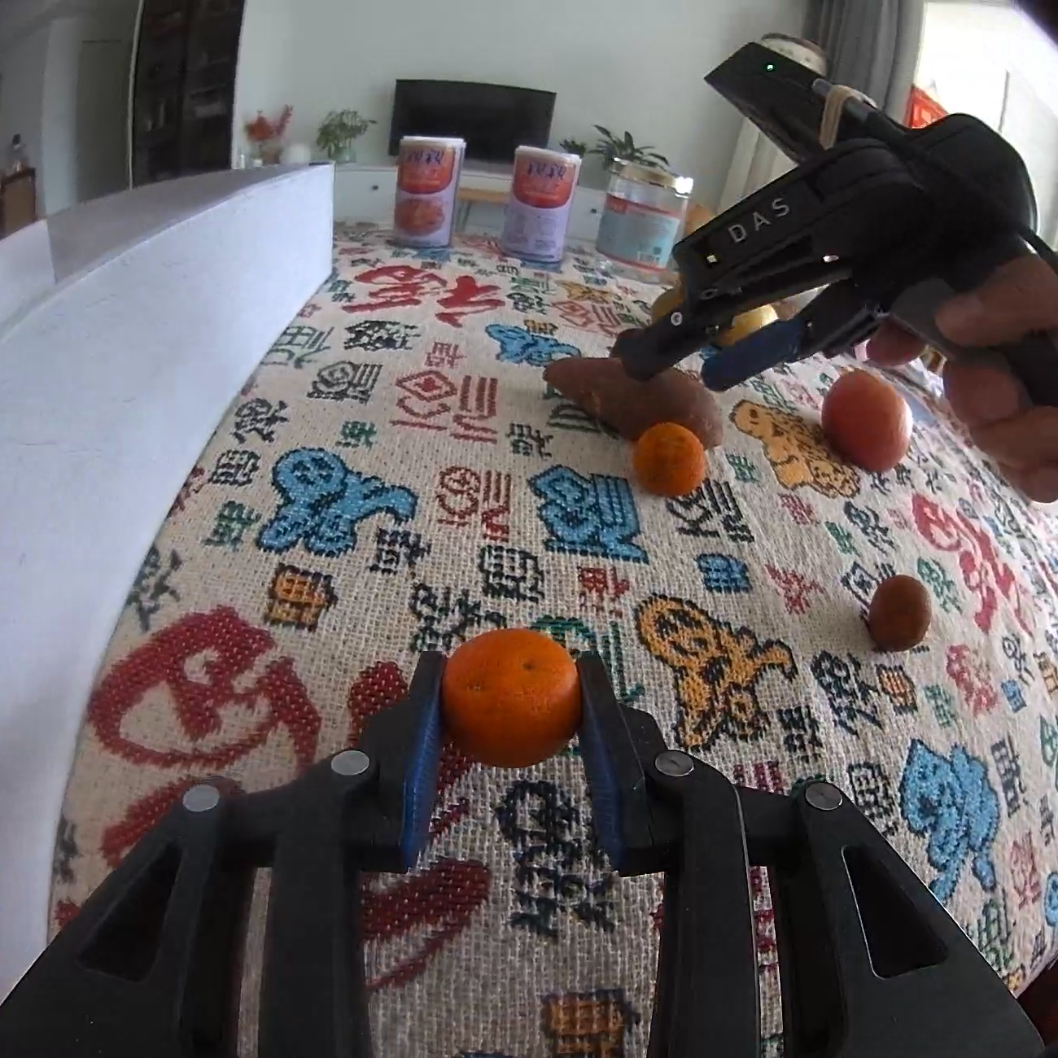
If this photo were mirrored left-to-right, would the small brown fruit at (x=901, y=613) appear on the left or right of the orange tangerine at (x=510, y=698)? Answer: left
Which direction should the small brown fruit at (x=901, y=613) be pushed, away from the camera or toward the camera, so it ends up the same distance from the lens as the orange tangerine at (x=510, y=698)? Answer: toward the camera
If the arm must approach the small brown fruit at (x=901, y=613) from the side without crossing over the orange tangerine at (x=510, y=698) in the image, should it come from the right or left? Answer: right
